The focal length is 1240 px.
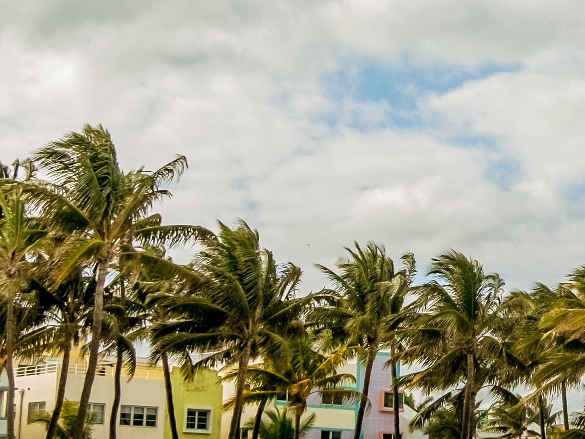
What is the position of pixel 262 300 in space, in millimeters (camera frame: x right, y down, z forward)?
(-895, 2430, 37457)

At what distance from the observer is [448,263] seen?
40995mm

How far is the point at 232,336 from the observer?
3814 centimetres

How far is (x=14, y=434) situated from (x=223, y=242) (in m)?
18.6

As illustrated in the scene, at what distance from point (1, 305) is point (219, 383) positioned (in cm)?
2511

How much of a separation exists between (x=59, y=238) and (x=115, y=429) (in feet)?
30.1

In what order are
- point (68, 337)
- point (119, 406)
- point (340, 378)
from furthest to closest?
point (119, 406) > point (340, 378) > point (68, 337)

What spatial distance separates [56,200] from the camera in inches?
1309

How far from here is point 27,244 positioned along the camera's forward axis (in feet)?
109

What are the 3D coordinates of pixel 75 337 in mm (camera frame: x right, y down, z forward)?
(-6261, 3443, 36587)

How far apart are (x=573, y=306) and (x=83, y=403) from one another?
1640 cm

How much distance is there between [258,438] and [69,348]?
77.0 ft

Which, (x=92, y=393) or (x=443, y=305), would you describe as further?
(x=92, y=393)

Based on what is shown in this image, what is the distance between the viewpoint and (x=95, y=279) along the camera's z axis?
34904mm

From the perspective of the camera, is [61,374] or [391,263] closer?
[61,374]

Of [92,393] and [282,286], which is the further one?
[92,393]

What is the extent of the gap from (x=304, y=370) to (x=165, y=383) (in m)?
9.60

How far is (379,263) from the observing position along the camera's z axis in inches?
1678

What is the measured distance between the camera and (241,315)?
123ft

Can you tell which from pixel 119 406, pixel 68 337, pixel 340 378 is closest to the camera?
pixel 68 337

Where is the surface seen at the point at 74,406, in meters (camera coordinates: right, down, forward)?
(-9.57, 8.24, 55.52)

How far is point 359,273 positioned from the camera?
42.2 metres

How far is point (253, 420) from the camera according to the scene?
58.9m
